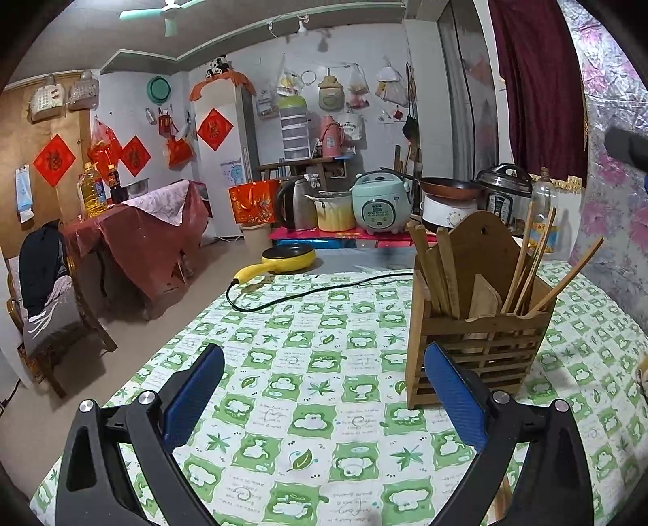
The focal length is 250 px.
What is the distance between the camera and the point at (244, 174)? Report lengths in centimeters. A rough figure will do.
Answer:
215
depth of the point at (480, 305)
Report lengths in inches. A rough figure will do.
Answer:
8
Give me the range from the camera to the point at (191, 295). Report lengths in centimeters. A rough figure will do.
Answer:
158
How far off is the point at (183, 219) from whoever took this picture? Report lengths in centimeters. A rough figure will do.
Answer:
153
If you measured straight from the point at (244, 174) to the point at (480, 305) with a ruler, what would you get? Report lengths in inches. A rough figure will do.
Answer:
93
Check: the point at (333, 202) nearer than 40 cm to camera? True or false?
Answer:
False.
